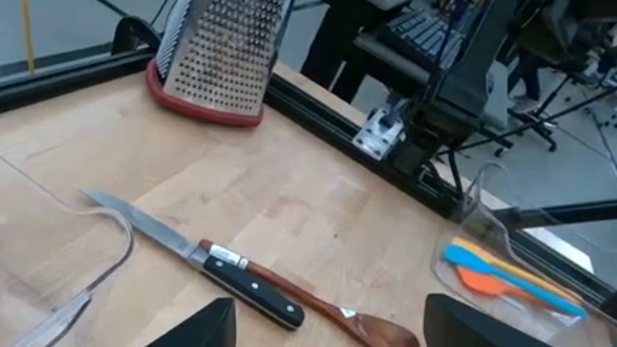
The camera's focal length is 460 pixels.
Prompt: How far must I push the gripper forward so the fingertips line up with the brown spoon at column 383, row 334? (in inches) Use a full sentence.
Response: The gripper's remaining advance to be level with the brown spoon at column 383, row 334 is 10.8 in.

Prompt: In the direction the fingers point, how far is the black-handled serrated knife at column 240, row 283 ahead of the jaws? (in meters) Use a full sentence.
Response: To be level with the black-handled serrated knife at column 240, row 283, the gripper must still advance 0.256 m.

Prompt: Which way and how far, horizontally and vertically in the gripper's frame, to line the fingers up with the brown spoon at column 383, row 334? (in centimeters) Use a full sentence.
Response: Aligning the claw with the brown spoon at column 383, row 334 in the end effector's frame takes 8.1 cm right and 18.2 cm down.

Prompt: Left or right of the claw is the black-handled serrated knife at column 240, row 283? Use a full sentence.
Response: For alignment with the black-handled serrated knife at column 240, row 283, the direction of travel is left.

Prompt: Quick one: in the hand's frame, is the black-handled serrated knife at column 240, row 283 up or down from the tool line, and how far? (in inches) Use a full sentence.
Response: For the arm to point straight at the black-handled serrated knife at column 240, row 283, its up/down shift in gripper coordinates is 4.7 in down.

